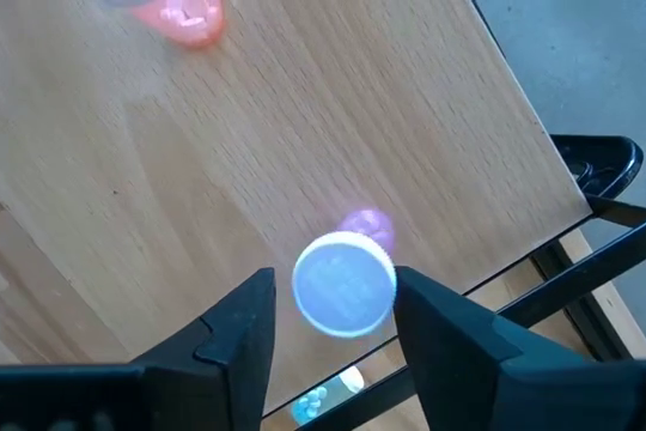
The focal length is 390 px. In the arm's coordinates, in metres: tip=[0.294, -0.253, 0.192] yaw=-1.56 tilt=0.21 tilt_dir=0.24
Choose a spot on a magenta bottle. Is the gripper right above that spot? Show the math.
Magenta bottle: at (346, 284)
Where the gripper would land: (341, 282)
Error right in the image ≈ 0.000 m
Error up in the image ≈ 0.005 m
Image right, in the arm's axes = (cos(yaw), sin(yaw)) = (cos(-1.56), sin(-1.56)) = (0.011, -1.000)
Image up, in the arm's axes = (-sin(yaw), cos(yaw)) = (1.000, 0.011)
Move = error right × image right + error up × image up = 0.000 × (0.011, -1.000) + 0.005 × (1.000, 0.011) = (0.005, 0.000) m
New position = tip + move = (0.294, -0.253) + (0.005, 0.000) = (0.299, -0.253) m
Distance to move = √(0.005² + 0.000²) = 0.005 m
Lined up (within 0.02 m)? 0.005 < 0.02, so yes
